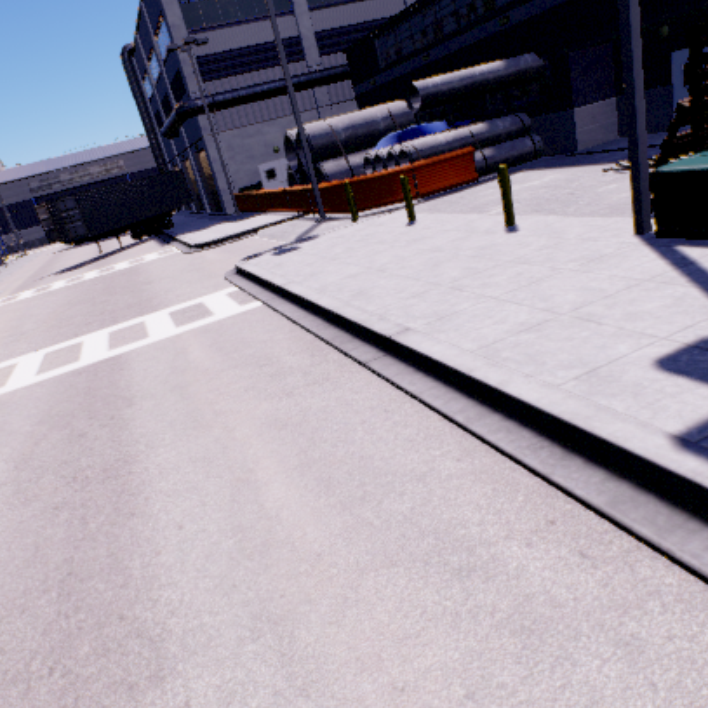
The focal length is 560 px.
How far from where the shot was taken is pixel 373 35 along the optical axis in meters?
30.9

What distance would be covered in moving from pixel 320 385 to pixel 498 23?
21.6m

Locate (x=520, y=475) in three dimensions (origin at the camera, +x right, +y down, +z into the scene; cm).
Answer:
(126, 92, 431)

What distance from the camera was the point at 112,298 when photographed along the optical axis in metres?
17.0

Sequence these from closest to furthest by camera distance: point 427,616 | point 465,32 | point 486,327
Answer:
point 427,616, point 486,327, point 465,32

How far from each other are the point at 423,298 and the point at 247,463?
13.0ft

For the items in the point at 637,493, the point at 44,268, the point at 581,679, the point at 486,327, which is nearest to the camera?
the point at 581,679

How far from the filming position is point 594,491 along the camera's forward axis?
3.87 metres

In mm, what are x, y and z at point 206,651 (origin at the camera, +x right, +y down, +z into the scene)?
(-917, 1827, 3401)

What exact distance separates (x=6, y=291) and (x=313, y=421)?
90.9 ft

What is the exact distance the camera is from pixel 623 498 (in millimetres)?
3746

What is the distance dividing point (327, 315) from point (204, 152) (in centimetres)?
3454

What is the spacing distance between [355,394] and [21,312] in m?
17.4

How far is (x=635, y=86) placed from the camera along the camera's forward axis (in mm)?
7888

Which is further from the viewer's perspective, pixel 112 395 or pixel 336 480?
pixel 112 395

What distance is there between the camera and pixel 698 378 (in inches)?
178

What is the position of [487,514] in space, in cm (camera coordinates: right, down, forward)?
(94, 113, 400)

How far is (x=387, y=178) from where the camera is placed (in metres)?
19.5

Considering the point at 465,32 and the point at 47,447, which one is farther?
the point at 465,32

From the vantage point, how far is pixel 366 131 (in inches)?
1035

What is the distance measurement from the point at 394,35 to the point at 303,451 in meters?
30.0

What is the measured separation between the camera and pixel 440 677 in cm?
292

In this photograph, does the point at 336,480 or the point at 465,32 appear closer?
the point at 336,480
